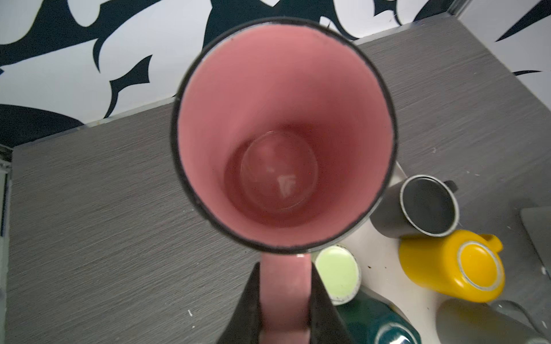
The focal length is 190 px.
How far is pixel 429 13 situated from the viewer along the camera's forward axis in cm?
57.4

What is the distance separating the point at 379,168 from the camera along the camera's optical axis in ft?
0.254

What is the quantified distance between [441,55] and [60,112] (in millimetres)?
882

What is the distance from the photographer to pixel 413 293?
12.18 inches

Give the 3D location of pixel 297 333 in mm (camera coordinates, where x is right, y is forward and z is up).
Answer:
(5, 73, -60)

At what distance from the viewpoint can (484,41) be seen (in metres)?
0.568

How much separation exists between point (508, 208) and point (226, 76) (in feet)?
1.799

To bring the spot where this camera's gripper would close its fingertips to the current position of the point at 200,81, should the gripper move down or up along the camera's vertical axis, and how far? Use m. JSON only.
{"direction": "up", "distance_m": 0.082}

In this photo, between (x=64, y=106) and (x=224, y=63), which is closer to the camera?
(x=224, y=63)

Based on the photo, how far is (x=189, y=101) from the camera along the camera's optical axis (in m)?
0.075

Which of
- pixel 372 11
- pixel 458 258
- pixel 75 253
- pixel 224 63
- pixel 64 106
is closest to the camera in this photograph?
pixel 224 63

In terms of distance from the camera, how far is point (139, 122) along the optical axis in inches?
15.64

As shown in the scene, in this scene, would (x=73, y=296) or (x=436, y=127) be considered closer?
(x=73, y=296)

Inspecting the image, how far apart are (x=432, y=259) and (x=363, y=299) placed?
0.361ft

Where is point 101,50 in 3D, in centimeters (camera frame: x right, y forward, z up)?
(-30.8, 32.6, 18.0)

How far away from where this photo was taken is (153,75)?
0.394 m

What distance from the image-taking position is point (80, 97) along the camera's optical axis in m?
0.372

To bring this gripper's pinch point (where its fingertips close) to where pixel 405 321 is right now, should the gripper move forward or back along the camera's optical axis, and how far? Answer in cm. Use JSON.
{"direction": "forward", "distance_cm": 11.0}

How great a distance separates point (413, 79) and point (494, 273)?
40.5 centimetres

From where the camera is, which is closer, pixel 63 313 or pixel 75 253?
pixel 63 313

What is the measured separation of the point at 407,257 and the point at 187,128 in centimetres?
36.7

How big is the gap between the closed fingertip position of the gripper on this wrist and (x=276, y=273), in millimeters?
21

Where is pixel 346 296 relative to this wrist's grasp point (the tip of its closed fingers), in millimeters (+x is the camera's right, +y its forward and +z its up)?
(72, 121, -87)

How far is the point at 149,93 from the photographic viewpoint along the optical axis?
1.378 feet

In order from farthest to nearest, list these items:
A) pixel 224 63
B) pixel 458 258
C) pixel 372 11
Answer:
pixel 372 11 > pixel 458 258 > pixel 224 63

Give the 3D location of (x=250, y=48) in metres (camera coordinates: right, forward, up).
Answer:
(-0.014, 0.086, 0.049)

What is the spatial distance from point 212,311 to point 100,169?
0.315 meters
